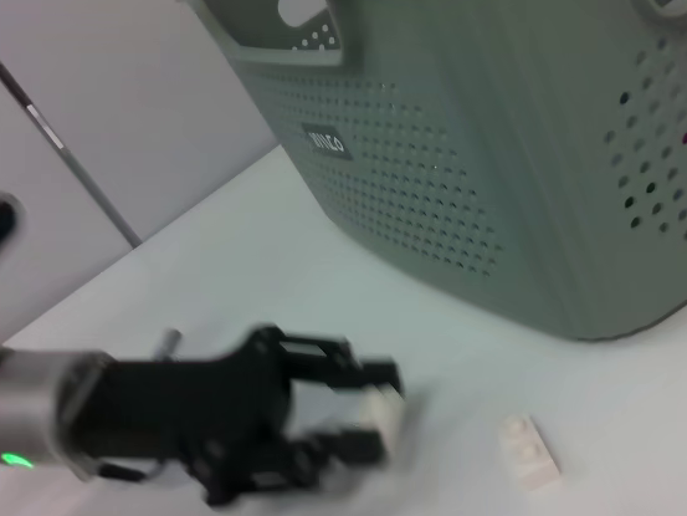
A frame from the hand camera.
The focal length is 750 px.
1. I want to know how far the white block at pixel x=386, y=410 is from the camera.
365 mm
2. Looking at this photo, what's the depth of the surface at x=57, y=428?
328 mm
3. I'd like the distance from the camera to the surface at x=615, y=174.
288 mm
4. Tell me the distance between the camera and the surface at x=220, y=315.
565 mm
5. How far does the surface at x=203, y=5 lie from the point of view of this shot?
489 mm
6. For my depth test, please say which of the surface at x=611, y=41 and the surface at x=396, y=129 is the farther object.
The surface at x=396, y=129
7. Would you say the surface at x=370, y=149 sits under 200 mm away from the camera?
No
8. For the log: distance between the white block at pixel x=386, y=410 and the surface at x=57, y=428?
148 mm
